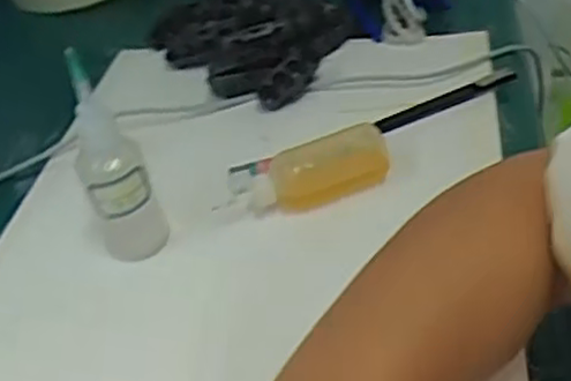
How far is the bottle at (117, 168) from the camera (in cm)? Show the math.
Endpoints: (64, 49), (148, 258)
Real span ≈ 12.6 cm
Span in pixels = √((148 − 64)² + (258 − 49)²) = 225 px
Focal length ≈ 780 px
Depth = focal length × real span / span in pixels = 780 × 12.6 / 225 = 43.7 cm
